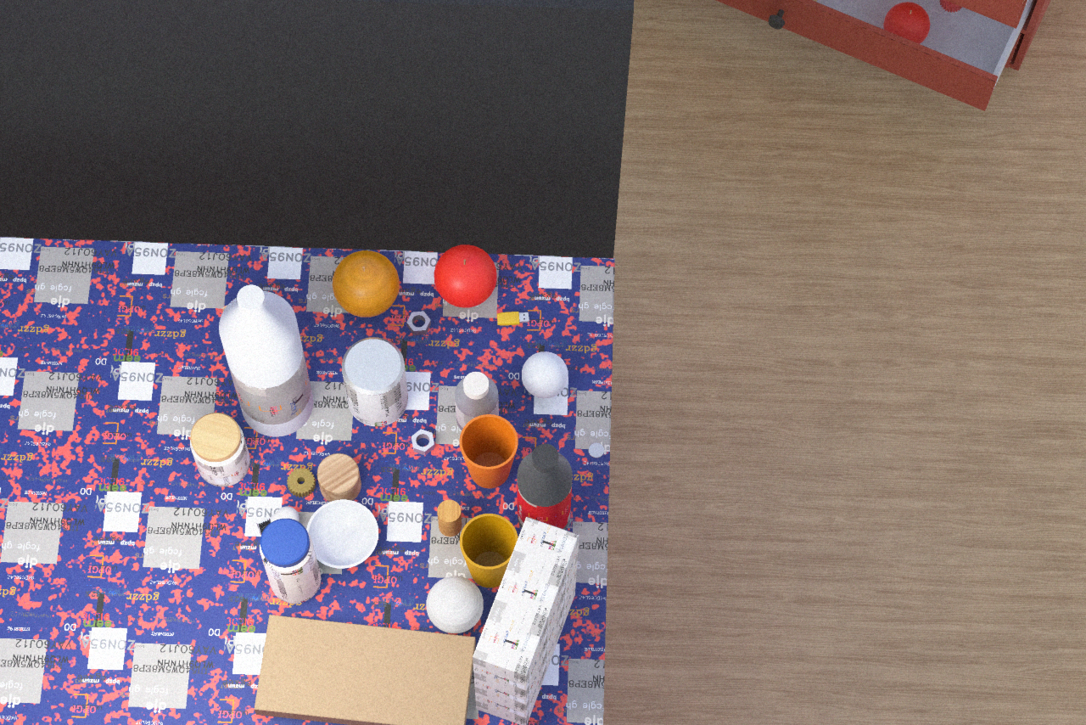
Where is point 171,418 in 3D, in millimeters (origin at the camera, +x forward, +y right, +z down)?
(2899, -451, 69)

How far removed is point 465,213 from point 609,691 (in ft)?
2.50

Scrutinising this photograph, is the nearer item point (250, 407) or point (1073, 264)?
point (250, 407)

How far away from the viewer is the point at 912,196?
12.866ft

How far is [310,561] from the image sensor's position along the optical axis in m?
2.71

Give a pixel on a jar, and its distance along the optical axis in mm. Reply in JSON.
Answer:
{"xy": [290, 560], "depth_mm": 2676}

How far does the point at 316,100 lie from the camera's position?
3122mm

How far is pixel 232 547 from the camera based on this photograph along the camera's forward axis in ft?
9.30

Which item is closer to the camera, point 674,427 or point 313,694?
point 313,694

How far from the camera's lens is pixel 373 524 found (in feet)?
9.26

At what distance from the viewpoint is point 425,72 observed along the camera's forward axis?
304.5cm

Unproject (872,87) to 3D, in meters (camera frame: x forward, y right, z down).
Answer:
(4.001, 0.553, -0.461)

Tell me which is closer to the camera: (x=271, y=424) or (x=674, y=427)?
(x=271, y=424)

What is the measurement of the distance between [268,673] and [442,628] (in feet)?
0.68

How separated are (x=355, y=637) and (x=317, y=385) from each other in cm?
33.3

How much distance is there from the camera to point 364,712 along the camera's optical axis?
273.3 centimetres

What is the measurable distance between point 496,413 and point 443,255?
0.21 m

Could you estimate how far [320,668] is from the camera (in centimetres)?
275.3
